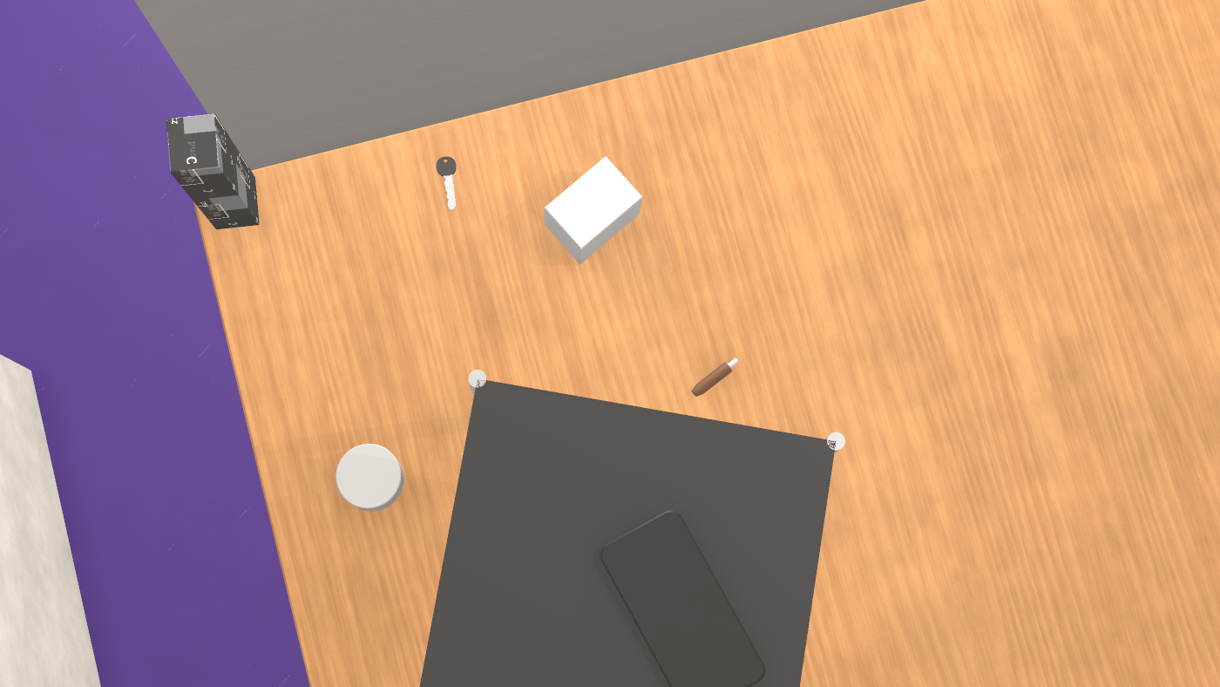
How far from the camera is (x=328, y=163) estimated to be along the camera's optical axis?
1.601m

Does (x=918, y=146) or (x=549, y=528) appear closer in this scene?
(x=549, y=528)

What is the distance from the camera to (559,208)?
5.035 ft

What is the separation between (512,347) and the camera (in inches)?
62.06

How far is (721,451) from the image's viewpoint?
131.9 cm

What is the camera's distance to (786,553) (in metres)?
1.307

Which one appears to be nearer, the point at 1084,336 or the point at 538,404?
the point at 538,404

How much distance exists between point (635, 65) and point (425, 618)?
0.947 meters

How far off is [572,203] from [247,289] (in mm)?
313

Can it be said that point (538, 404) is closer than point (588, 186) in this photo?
Yes

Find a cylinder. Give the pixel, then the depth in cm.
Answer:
(369, 477), 151.8 cm

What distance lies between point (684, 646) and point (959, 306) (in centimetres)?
49.1

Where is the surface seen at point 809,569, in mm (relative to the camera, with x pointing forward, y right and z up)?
(1306, 152, -173)

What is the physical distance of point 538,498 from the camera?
1.308 m

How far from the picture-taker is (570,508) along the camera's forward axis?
130.8 cm

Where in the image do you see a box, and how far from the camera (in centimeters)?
[212,171], 140.4 centimeters

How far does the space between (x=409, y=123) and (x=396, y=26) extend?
34.2 cm

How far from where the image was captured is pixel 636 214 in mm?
1589

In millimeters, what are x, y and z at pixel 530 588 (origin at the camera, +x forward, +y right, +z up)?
(1296, -61, -186)
